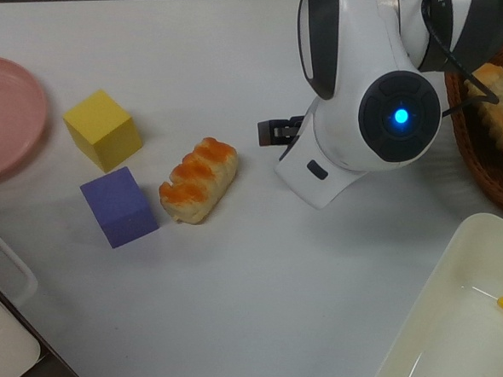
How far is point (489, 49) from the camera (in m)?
0.65
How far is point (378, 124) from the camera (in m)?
0.60
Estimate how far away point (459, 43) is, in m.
0.64
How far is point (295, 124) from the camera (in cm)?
83.3
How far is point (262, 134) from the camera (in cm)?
86.3
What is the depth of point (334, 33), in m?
0.61
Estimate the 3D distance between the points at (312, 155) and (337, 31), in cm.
14.5
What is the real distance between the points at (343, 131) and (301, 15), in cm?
12.1
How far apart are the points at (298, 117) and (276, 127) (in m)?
0.04
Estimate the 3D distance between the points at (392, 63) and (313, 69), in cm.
7.7
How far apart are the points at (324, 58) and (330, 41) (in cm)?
1.5
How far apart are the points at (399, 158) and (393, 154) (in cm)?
0.8
